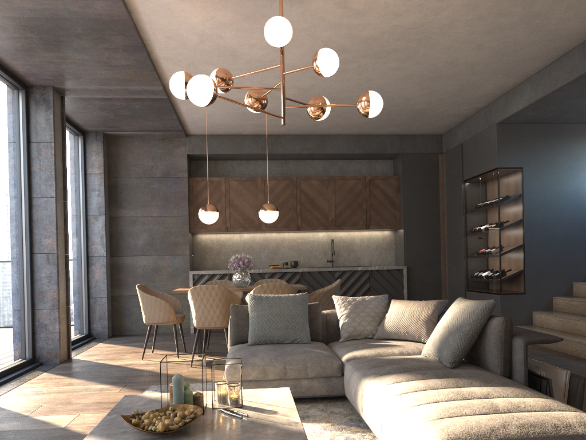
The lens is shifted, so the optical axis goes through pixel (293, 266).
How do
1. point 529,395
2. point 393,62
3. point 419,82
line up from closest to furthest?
point 529,395 → point 393,62 → point 419,82

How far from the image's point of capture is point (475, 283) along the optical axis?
7163 mm

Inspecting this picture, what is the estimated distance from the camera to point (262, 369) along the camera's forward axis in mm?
3573

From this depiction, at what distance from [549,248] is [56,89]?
6.23m

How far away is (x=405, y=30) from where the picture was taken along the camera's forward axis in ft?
14.6

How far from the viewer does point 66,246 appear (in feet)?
19.0

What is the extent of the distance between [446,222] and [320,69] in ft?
17.0

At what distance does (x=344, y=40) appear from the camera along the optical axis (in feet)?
15.1

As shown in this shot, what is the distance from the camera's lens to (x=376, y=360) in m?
3.38

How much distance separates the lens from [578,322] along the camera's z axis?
18.4ft

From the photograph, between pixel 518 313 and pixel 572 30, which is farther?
pixel 518 313

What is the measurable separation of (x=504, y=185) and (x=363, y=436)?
4.68 meters

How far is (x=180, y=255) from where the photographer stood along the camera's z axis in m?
7.79

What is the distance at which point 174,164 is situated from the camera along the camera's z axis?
7.78m

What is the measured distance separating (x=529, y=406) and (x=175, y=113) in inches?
225

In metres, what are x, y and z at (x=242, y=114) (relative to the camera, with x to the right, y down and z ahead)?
(-0.67, -2.05, 6.81)

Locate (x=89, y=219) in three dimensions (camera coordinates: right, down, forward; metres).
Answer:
(-2.95, -0.68, 7.34)

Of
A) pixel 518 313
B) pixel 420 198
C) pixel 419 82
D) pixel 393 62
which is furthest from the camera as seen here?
pixel 420 198

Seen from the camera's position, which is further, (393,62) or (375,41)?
(393,62)

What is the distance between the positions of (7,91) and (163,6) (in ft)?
7.14

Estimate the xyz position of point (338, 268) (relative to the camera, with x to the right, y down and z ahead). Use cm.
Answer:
(71, 4, 790)

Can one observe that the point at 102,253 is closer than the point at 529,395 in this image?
No

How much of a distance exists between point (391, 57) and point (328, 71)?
1842 millimetres
